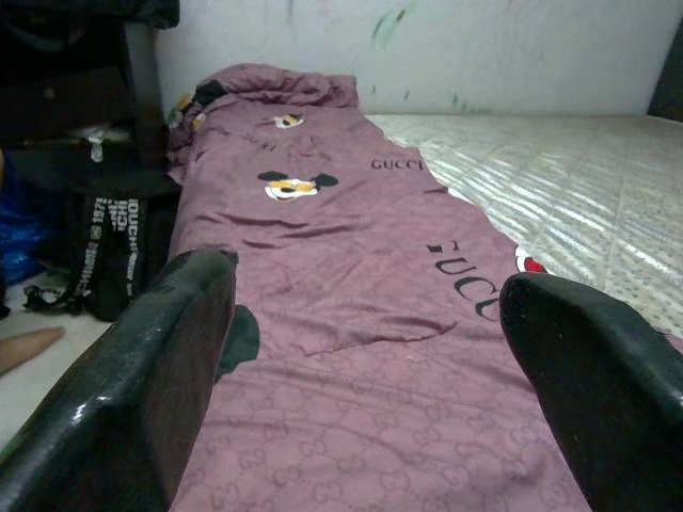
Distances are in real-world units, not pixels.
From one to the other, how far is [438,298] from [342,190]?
1.073ft

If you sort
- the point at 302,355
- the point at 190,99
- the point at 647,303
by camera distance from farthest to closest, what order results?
the point at 190,99, the point at 647,303, the point at 302,355

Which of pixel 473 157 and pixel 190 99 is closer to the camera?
pixel 473 157

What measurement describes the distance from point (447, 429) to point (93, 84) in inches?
38.87

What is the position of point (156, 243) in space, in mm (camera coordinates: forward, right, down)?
(1003, -433, -24)

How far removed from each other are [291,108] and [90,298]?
729 millimetres

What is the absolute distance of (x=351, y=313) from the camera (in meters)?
0.398

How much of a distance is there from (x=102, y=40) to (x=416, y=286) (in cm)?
85.3

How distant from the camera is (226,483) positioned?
0.795ft

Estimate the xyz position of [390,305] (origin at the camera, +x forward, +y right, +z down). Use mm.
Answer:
(413, 44, 49)

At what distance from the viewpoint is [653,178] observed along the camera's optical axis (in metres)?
0.915

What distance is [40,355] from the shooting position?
897 millimetres

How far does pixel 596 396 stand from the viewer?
2.72 inches

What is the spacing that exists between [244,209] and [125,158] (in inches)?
21.67

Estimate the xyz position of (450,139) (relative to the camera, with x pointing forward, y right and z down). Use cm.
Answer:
(118.1, 29.3, -31.3)

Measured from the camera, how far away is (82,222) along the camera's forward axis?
0.948 metres

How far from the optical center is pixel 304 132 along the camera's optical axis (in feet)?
3.410

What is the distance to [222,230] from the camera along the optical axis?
580 millimetres

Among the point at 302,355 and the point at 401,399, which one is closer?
the point at 401,399

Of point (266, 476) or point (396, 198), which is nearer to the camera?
point (266, 476)

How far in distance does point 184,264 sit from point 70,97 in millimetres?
1038

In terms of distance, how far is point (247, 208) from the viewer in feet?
2.102

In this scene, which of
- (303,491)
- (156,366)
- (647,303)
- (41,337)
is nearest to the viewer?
(156,366)
